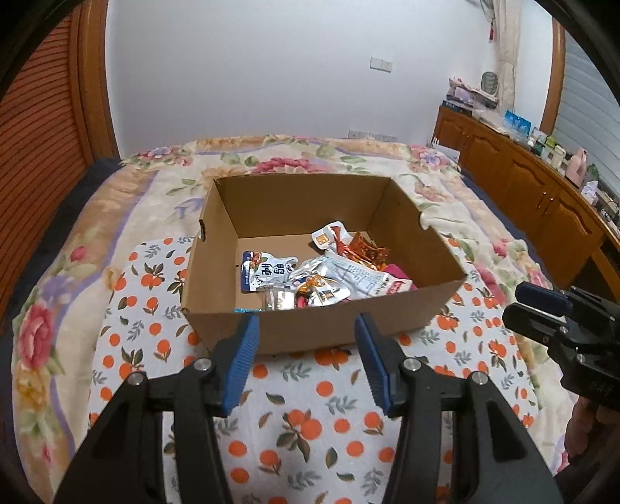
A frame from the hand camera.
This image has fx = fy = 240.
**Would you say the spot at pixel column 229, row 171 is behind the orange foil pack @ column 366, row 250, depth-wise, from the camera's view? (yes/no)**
yes

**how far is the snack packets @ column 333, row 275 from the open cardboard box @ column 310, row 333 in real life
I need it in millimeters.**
125 millimeters

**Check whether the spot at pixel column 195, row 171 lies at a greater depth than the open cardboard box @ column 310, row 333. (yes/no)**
yes

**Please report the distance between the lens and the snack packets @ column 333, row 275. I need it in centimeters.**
35.0 centimeters

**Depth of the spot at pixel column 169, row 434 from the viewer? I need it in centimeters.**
18.6 centimeters

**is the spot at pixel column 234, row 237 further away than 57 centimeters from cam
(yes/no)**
no

